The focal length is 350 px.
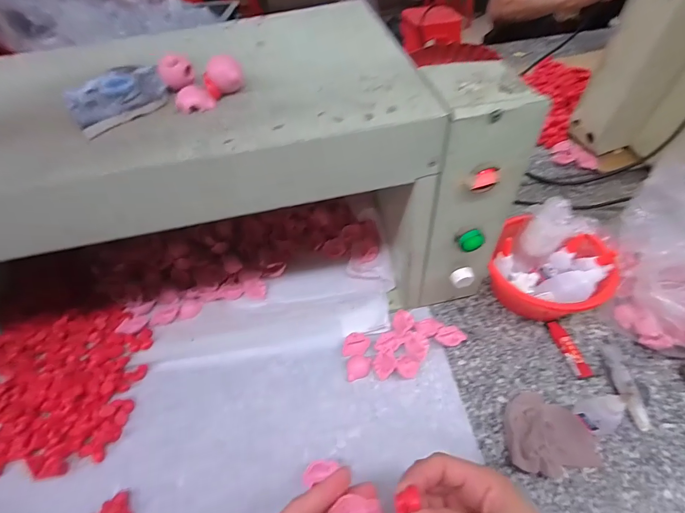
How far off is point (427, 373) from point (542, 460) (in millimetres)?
138

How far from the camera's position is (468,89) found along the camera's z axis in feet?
0.948

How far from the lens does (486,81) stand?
293mm

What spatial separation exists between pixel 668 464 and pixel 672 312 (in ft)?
0.526

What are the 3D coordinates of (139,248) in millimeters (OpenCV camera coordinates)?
(-295, -11, 507)

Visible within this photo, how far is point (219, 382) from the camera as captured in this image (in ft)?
1.430

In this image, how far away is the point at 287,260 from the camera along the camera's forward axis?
20.65 inches

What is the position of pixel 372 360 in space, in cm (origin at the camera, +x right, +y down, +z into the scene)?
(3.8, 13.1, 44.0)

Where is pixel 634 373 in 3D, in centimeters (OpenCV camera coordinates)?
(34.1, 13.7, 40.8)

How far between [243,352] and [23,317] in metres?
0.298

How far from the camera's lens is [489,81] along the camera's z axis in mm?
292

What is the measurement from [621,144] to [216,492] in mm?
851

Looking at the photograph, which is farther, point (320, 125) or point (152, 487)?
point (152, 487)

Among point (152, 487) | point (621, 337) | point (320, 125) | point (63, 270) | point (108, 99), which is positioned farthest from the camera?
point (63, 270)

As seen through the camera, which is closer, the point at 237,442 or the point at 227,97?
the point at 227,97

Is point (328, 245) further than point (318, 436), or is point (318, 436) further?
point (328, 245)

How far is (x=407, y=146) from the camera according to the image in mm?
282

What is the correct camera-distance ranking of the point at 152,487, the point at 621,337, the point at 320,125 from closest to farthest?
1. the point at 320,125
2. the point at 152,487
3. the point at 621,337

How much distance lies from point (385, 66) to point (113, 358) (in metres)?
0.469

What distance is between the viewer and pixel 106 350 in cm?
45.7

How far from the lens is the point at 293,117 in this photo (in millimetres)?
273

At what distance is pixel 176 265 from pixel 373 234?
0.292 meters

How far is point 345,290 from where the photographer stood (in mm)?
481
